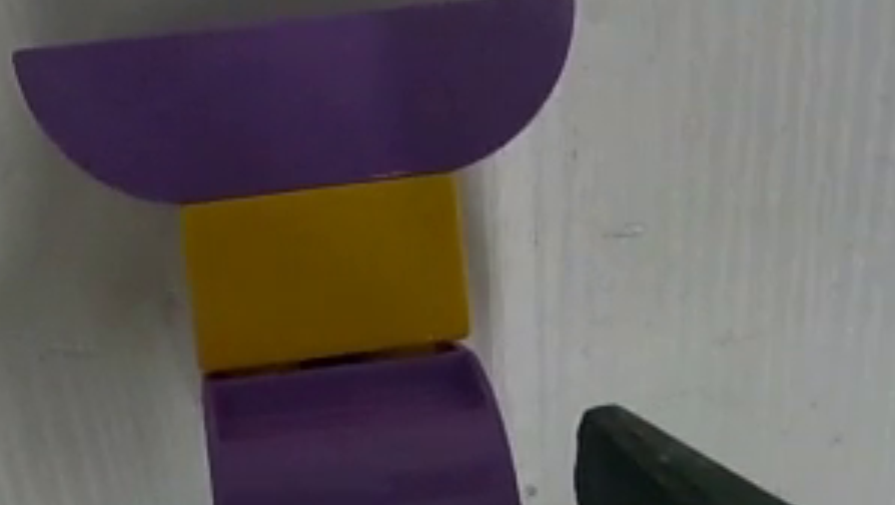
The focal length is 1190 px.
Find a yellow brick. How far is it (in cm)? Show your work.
Position in the image: (352, 266)
Opposite edges: (189, 291), (463, 256)
Apparent span = √((463 - 189)² + (291 - 256)²) = 276 px
Real span ≈ 3.1 cm
Depth = focal length × real span / apparent span = 1190 × 3.1 / 276 = 13.4 cm
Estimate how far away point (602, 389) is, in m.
0.187
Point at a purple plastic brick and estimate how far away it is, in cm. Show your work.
Position in the image: (280, 106)
Opposite edges: (50, 133), (558, 75)
Apparent span = √((558 - 50)² + (133 - 75)²) = 511 px
Real span ≈ 5.7 cm
Depth = focal length × real span / apparent span = 1190 × 5.7 / 511 = 13.3 cm
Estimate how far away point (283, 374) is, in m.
0.136
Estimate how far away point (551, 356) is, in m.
0.183
